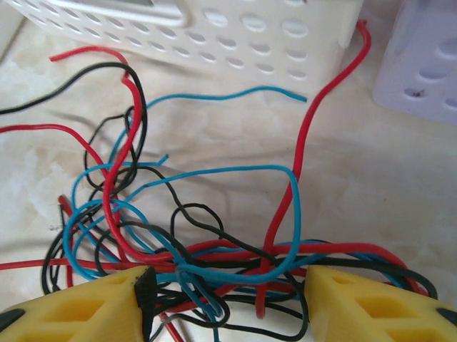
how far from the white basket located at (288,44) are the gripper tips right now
3.4 inches
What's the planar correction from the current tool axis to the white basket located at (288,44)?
0.8 inches right / 2.8 inches up
